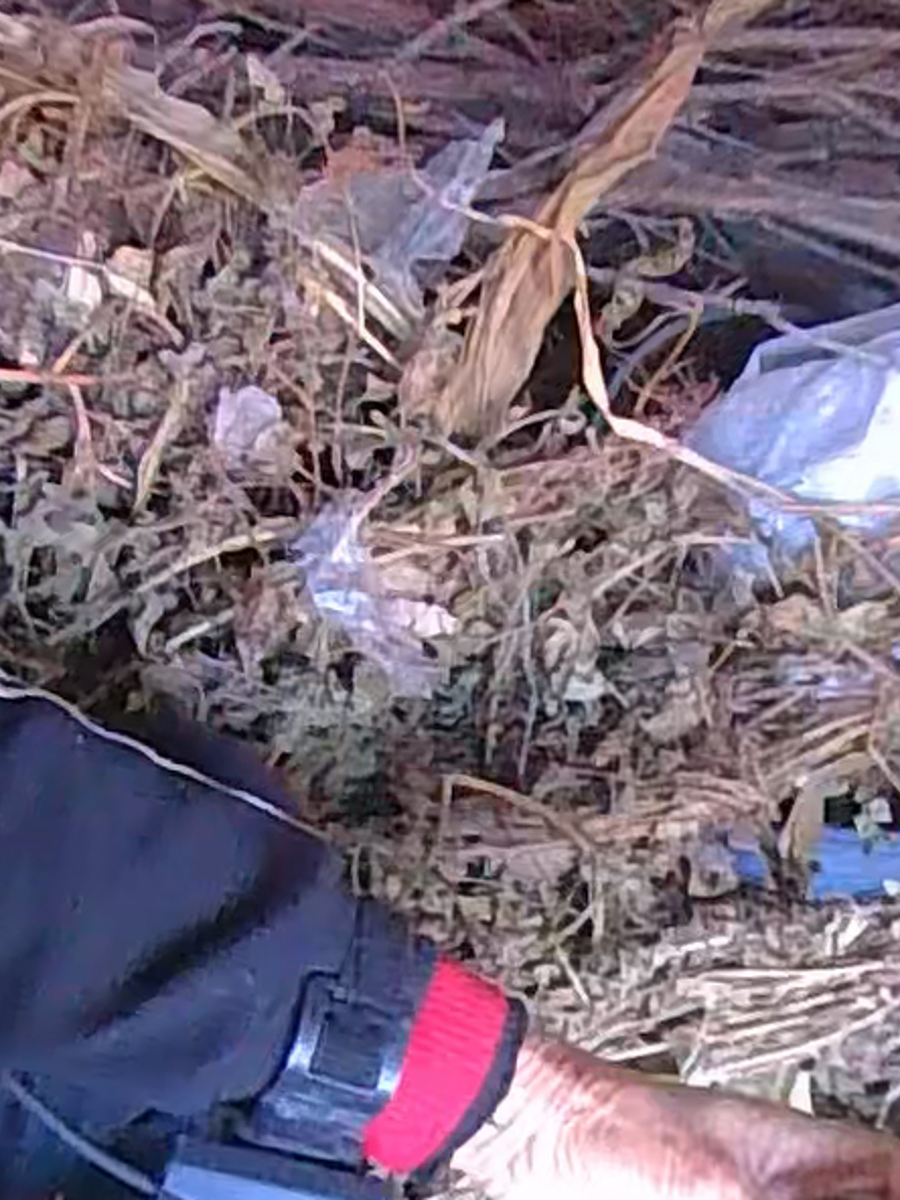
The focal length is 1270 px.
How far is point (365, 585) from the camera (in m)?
0.63
